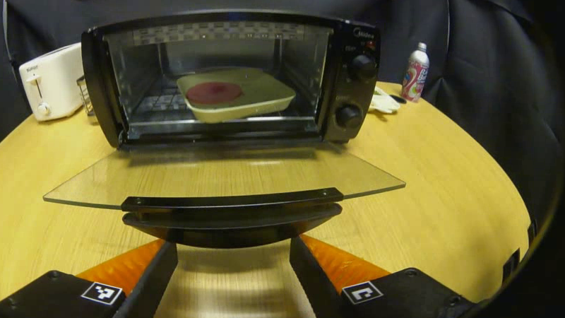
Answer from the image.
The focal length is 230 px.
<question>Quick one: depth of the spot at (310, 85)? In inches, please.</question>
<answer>10.8 in</answer>
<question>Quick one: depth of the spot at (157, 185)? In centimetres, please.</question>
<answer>22.7 cm</answer>
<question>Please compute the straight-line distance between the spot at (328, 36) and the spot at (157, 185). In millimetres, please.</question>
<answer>271 mm</answer>
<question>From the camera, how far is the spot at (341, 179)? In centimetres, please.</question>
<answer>27.4 cm</answer>
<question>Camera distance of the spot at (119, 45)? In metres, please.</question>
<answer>0.168 m</answer>
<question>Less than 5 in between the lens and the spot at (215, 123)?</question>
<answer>Nope</answer>
